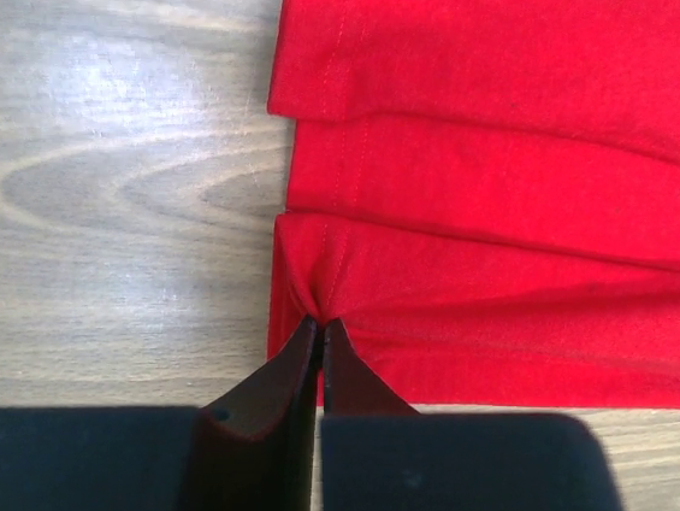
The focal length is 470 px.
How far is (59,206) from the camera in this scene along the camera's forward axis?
0.459ft

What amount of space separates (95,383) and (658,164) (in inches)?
8.25

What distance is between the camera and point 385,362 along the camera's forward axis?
0.169 meters

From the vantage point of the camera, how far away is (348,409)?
7.8 cm

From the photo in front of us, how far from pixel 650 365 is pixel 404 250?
11.3 centimetres

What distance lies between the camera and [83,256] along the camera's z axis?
0.477 ft

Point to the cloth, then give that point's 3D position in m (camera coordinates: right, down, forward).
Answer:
[495, 213], at (0.052, -0.014, 0.159)

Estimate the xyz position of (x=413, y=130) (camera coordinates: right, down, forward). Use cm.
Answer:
(2.3, -3.9, 14.8)

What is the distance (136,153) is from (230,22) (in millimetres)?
46

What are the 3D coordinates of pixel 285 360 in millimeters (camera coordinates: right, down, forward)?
(-12, 23, 104)

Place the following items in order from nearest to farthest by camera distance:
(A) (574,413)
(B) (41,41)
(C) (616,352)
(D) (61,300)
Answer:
(B) (41,41)
(D) (61,300)
(C) (616,352)
(A) (574,413)

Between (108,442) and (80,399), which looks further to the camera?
(80,399)

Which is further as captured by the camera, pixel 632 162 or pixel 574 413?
pixel 574 413

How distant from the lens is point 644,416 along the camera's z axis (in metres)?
0.204

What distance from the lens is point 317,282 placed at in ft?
0.496

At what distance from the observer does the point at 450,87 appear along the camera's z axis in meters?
0.140

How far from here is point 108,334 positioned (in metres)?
0.154

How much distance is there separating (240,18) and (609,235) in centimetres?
14.2
